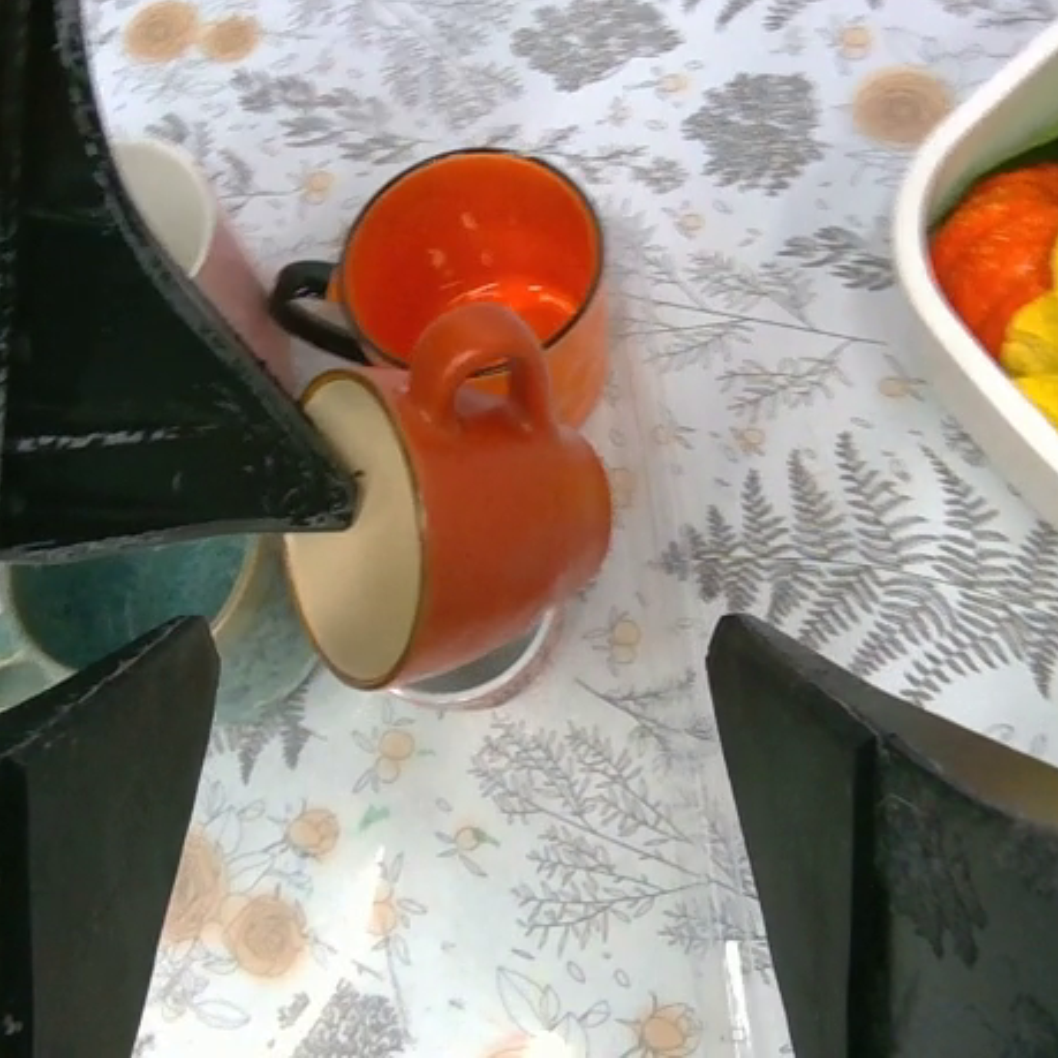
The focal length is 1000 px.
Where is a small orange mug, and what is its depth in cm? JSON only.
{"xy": [473, 540], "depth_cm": 18.4}
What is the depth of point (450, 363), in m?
0.175
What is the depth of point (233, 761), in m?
0.382
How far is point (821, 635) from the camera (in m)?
0.357
